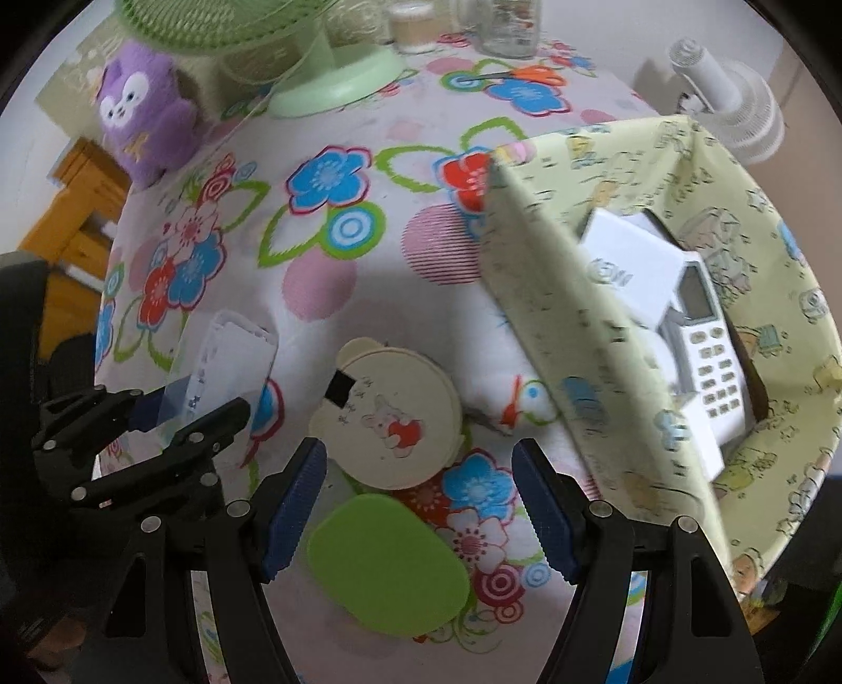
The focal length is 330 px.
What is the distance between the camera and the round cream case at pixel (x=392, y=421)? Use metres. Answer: 0.161 m from the camera.
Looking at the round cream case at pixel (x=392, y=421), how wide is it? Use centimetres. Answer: Probably around 6.5 cm.
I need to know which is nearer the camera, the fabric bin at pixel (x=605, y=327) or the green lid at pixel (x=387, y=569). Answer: The closer one is the fabric bin.
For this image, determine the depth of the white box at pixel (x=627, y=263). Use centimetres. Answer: It's 13.3 cm away.
